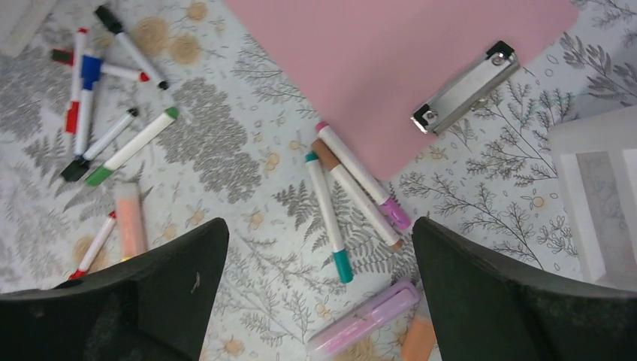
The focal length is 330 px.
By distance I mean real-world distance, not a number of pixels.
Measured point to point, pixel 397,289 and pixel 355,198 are 8.9 centimetres apart.
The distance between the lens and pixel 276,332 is 32.0 centimetres.
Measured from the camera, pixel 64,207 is 34.8 centimetres away.
